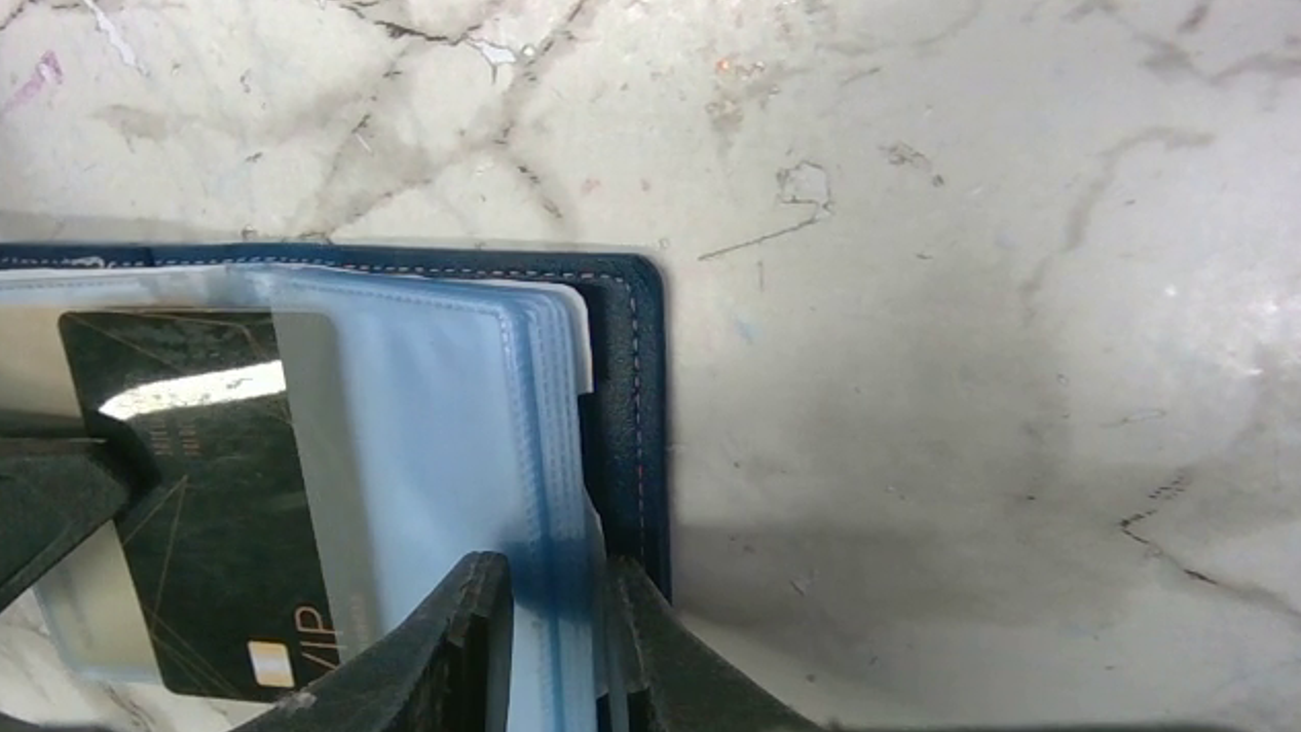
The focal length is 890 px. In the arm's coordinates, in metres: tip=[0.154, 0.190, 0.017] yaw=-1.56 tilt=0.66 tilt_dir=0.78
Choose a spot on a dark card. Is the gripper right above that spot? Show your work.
Dark card: pixel (179, 375)
Where the gripper would land: (555, 575)
Offset right in the image ≈ -0.071 m
Offset up in the image ≈ 0.029 m
Image right, in the arm's axes = (cos(yaw), sin(yaw)) = (cos(-1.56), sin(-1.56)) = (0.011, -1.000)
Image up, in the arm's axes = (-sin(yaw), cos(yaw)) = (1.000, 0.011)
Move = offset right × image right + offset up × image up = -0.071 × (0.011, -1.000) + 0.029 × (1.000, 0.011) = (0.028, 0.071) m
Target = tip + move = (0.154, 0.190) + (0.028, 0.071) = (0.182, 0.261) m
Length of the move = √(0.028² + 0.071²) = 0.076 m
Lined up (within 0.02 m)? 0.076 ≥ 0.02, so no
